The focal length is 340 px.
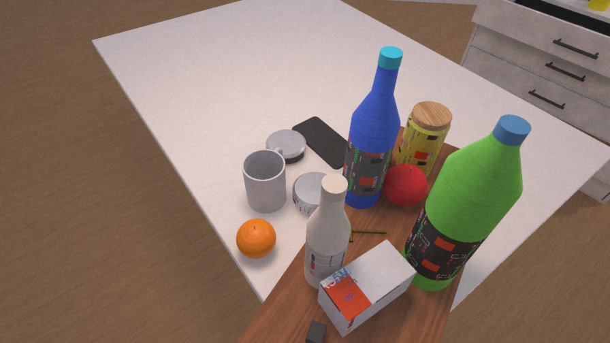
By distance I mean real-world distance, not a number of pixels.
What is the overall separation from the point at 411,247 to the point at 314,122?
390mm

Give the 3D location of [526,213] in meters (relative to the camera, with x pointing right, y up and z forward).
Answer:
(0.422, -0.080, 0.652)

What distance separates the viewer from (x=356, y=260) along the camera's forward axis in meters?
0.500

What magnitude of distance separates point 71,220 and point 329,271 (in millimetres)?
1241

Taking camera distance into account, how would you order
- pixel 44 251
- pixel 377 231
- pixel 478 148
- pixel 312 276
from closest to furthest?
1. pixel 478 148
2. pixel 312 276
3. pixel 377 231
4. pixel 44 251

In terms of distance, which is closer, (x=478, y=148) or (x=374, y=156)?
(x=478, y=148)

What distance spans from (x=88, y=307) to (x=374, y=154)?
1.087 m

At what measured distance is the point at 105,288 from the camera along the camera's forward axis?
1.144 meters

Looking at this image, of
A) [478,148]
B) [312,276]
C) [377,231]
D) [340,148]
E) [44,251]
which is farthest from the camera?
[44,251]

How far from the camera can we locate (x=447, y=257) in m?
0.462

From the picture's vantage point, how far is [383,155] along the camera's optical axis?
0.542 m

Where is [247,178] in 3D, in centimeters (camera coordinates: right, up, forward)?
(-9.7, -1.2, 57.7)

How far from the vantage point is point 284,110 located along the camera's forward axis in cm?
83.9

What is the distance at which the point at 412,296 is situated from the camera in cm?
53.9

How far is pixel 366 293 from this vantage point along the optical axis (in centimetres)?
46.8

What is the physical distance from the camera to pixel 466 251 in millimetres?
447

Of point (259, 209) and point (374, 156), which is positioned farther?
point (259, 209)

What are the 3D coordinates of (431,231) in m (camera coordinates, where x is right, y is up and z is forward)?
(0.167, -0.079, 0.451)

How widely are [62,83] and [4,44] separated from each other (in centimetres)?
67.5

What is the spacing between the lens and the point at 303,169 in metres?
0.713

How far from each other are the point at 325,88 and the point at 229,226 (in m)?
0.470

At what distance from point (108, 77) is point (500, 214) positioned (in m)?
2.128

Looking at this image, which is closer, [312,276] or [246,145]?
[312,276]
